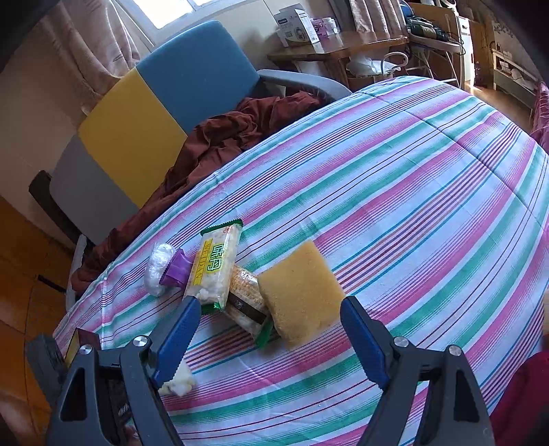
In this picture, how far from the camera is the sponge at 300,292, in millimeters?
148 mm
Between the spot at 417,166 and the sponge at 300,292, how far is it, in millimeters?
208 mm
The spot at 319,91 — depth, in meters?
0.417 m
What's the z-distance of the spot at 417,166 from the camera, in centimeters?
19.9 cm
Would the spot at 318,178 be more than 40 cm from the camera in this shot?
Nope
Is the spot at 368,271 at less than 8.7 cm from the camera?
Nope
